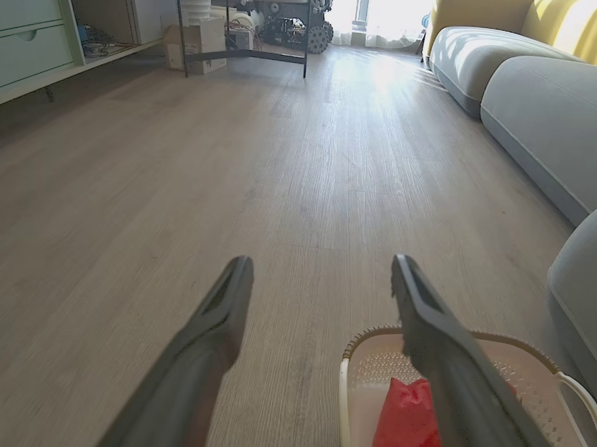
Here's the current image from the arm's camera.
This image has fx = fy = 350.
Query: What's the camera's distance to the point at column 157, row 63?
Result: about 234.9 cm
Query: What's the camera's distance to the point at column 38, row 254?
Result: about 82.6 cm
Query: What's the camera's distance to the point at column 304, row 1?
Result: about 195.0 cm
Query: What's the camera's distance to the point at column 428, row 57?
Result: about 266.3 cm
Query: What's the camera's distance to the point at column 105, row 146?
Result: about 129.2 cm
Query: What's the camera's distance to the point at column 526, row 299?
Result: about 73.3 cm
